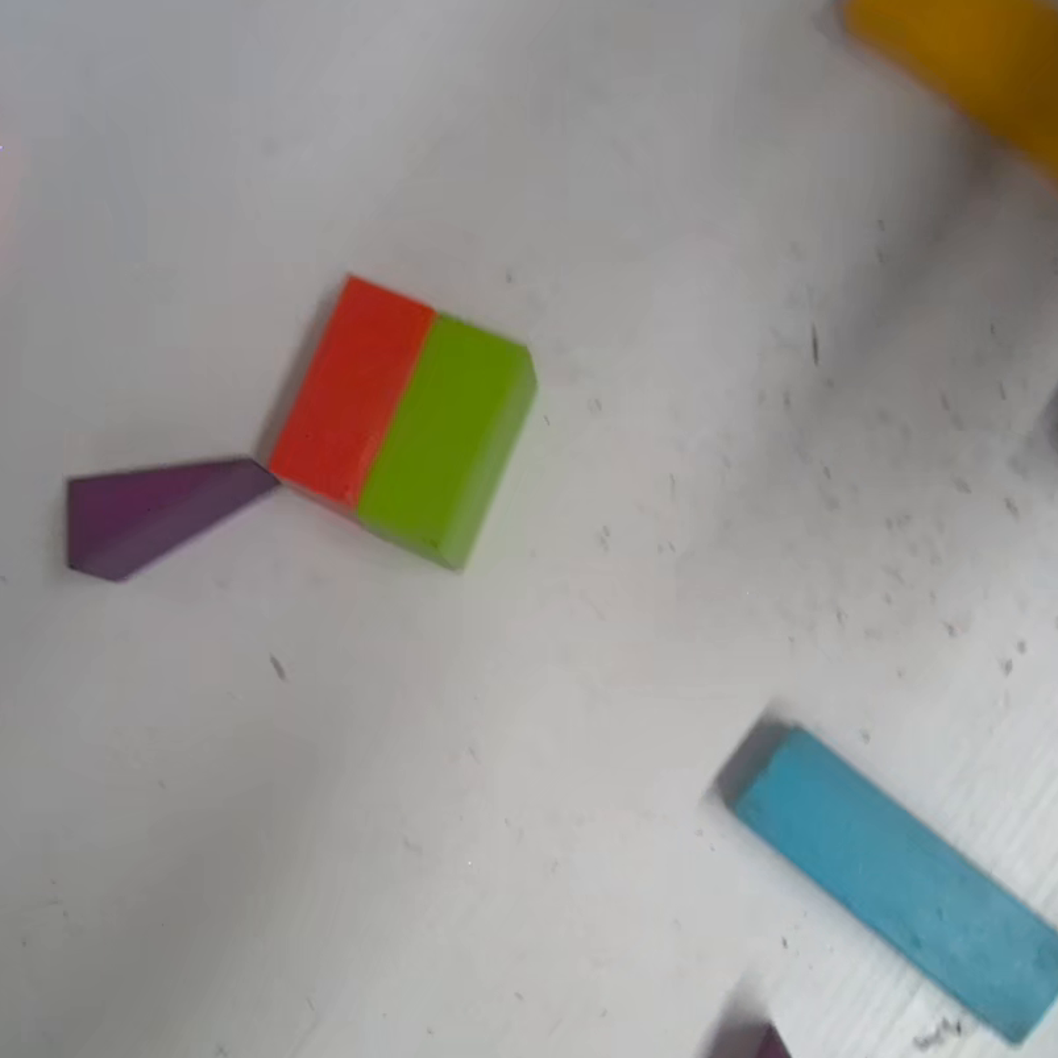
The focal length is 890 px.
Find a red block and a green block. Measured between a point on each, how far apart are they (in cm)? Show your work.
Red block: at (374, 330), depth ~ 25.7 cm
Green block: at (463, 413), depth ~ 25.1 cm
Gap in the image plane ~ 3.5 cm
Depth gap = 25.7 - 25.1 = 0.6 cm
Total distance = sqrt(gap in the image plane**2 + depth gap**2) = sqrt(3.5**2 + 0.6**2) = 3.6 cm
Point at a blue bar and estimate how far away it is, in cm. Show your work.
Location: (805, 801)
Edges: (866, 922), (937, 835)
Size in the image = sqrt((937 - 866)**2 + (922 - 835)**2) = 112 px
Physical size ~ 2.9 cm
Distance = focal length * physical size / size in the image = 890 * 2.9 / 112 = 23.0 cm
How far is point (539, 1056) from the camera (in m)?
0.260
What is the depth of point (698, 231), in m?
0.276
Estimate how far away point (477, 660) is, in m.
0.274
